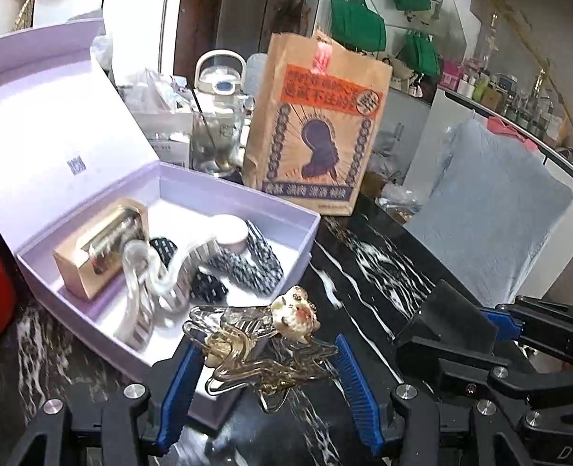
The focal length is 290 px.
Which has the larger distance to the camera, the rose-gold packet at <102, 247> or the round pink tin at <229, 233>? Answer: round pink tin
Which sits further from the lens, the lilac box at <297, 219> or the surface at <457, 48>? Answer: surface at <457, 48>
Tell me the distance between the surface at <489, 101> and the lilac box at <297, 219>. Give it in centimetres. Number only. Answer: 161.0
